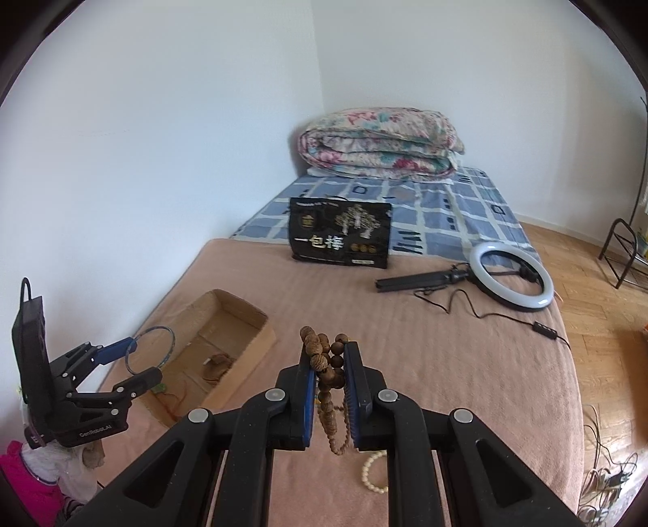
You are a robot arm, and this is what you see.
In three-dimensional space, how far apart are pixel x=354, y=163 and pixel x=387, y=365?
around 93.2 cm

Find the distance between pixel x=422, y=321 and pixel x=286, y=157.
around 95.8 cm

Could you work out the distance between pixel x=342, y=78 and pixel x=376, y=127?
around 63.5 cm

